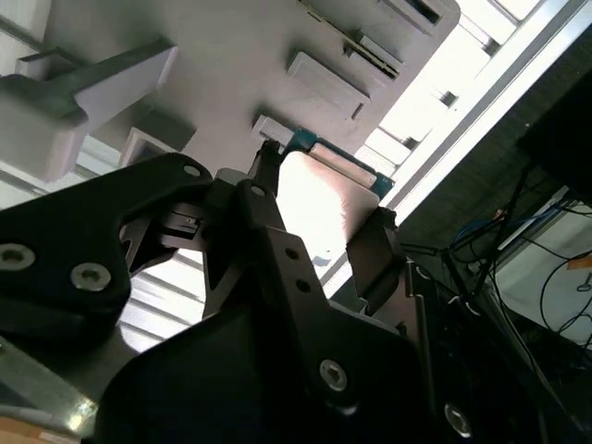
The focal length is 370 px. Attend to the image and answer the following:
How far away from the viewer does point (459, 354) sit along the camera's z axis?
0.275ft

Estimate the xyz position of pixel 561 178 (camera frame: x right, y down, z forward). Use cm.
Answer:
(71.9, -11.1, 97.8)

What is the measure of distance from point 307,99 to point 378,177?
0.13m

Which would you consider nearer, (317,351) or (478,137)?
(317,351)

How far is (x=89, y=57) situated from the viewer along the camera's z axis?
243mm

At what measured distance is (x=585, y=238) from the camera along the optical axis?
115.6cm

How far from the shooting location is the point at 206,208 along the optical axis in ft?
0.33

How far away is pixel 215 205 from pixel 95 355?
0.166ft

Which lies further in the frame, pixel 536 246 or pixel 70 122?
pixel 536 246

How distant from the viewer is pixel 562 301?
1321mm

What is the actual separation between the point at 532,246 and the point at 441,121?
1143 mm

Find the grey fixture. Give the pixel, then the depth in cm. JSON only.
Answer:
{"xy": [232, 55], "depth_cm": 24.0}

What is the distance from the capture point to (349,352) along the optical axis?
69 mm

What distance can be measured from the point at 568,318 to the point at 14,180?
170.6 centimetres

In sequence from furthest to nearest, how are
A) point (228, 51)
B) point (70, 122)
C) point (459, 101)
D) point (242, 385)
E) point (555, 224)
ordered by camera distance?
point (555, 224), point (459, 101), point (228, 51), point (70, 122), point (242, 385)

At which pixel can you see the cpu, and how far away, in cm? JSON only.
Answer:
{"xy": [319, 208], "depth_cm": 14.5}

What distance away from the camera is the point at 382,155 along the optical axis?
0.28 metres

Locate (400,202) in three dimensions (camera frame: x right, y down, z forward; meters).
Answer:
(0.088, -0.015, 0.305)

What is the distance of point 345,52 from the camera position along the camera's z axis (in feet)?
0.77
